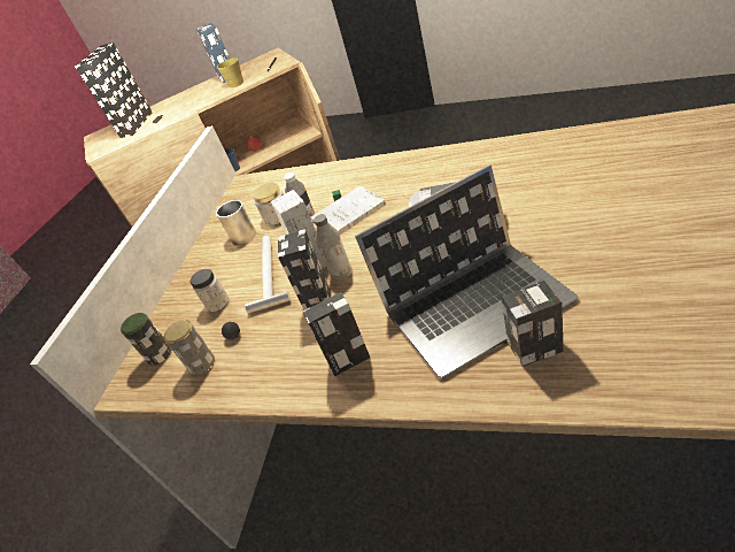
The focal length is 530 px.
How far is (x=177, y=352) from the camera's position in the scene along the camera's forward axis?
1141mm

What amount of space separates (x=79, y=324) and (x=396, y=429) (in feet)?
3.681

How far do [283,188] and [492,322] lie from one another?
901 mm

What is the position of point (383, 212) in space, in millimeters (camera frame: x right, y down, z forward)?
(42, -176, 1469)

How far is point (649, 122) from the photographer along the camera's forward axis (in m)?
1.448

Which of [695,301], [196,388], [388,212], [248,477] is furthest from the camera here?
[248,477]

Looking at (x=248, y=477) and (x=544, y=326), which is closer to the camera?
(x=544, y=326)

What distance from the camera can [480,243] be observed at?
1.194 m

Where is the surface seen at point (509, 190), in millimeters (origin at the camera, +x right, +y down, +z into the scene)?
(366, -222, 1393)

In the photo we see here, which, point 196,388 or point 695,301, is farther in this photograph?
point 196,388

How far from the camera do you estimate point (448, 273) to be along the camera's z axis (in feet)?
3.911

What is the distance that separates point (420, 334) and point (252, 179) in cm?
97.2

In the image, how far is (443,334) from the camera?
1088 mm

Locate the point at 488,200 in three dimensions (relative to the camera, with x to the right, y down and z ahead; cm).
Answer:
(26.1, -16.3, 116.0)

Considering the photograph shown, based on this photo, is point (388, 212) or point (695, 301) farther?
point (388, 212)

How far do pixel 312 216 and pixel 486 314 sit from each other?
628 millimetres

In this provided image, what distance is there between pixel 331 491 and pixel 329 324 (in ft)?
3.274

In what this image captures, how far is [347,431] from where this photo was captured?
6.342 ft

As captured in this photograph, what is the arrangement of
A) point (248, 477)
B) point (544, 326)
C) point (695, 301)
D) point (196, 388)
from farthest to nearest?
point (248, 477)
point (196, 388)
point (695, 301)
point (544, 326)

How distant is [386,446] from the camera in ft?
6.072

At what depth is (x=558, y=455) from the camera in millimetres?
1682

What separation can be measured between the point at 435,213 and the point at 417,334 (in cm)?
25.5

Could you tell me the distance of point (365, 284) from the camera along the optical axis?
1.273 metres
